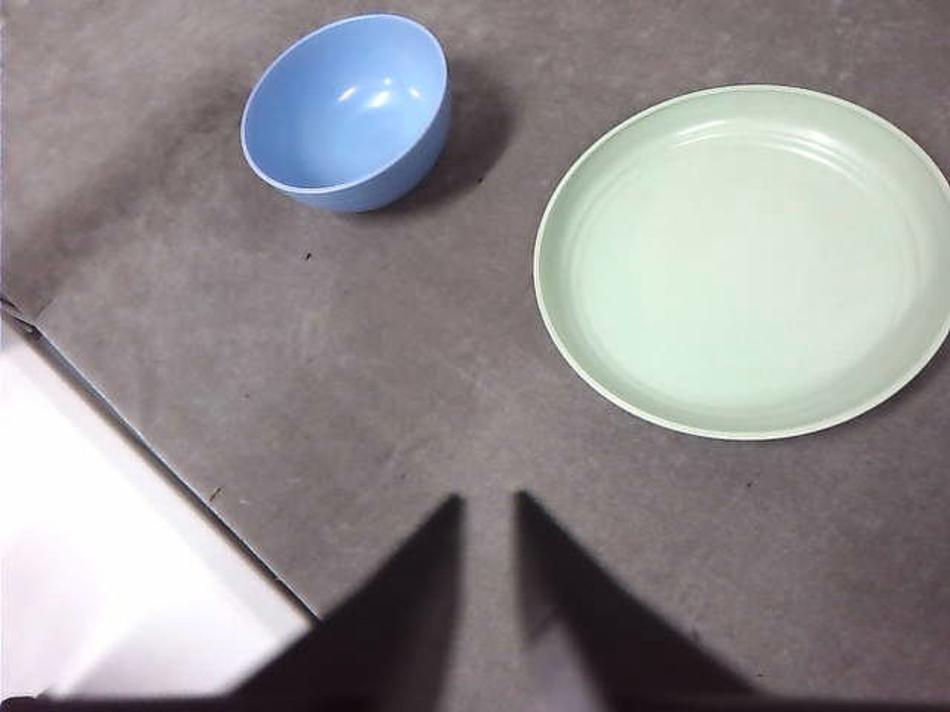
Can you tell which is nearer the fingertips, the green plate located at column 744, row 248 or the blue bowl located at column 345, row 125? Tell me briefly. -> The green plate — that one's closer.
